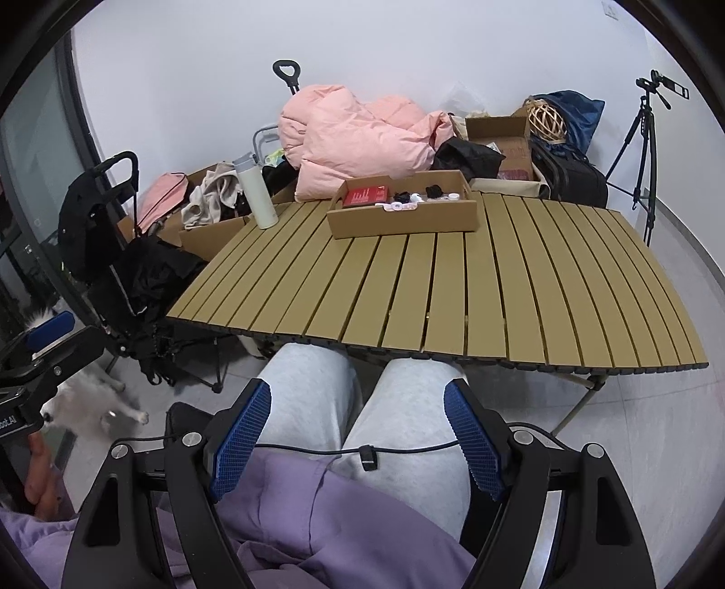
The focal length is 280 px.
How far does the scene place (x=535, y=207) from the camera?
567 millimetres

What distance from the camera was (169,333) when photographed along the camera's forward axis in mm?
809

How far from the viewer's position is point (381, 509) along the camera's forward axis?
178 millimetres

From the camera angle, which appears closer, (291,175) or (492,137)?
(492,137)

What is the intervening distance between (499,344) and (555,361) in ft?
0.281

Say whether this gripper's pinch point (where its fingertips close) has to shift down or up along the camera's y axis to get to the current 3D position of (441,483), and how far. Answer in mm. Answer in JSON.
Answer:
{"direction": "down", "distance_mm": 137}

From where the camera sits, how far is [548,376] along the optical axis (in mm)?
725

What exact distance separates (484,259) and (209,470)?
503 millimetres

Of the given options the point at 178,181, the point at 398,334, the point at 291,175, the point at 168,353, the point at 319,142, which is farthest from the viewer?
the point at 178,181

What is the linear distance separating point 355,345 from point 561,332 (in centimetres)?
30.3

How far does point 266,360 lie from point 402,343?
789 millimetres

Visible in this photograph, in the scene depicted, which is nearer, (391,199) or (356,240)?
(356,240)

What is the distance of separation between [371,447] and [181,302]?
0.563 meters

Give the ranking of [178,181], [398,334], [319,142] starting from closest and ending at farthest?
1. [398,334]
2. [319,142]
3. [178,181]

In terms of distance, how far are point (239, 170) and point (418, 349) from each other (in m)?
0.619

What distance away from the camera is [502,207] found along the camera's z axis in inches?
23.11

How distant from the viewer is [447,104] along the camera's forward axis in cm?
86.4

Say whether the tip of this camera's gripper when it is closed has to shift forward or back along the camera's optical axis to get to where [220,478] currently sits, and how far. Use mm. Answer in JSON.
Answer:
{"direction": "back", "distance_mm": 65}

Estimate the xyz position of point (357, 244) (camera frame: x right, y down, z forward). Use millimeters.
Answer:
(-1, -131, 571)

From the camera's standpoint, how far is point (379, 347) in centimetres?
37.9

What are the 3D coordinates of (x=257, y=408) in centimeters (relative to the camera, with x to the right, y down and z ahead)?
(-3.9, 3.9, 9.9)

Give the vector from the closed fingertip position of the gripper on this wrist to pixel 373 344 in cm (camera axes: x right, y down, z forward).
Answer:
(2.1, 1.4, 25.4)

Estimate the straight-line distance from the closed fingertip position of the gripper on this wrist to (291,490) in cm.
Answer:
14.1

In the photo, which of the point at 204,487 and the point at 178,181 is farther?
the point at 178,181

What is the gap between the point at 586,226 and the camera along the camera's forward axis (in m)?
0.481

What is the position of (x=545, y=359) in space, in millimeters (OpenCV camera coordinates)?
(249, 69, 306)

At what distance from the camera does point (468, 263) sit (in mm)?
464
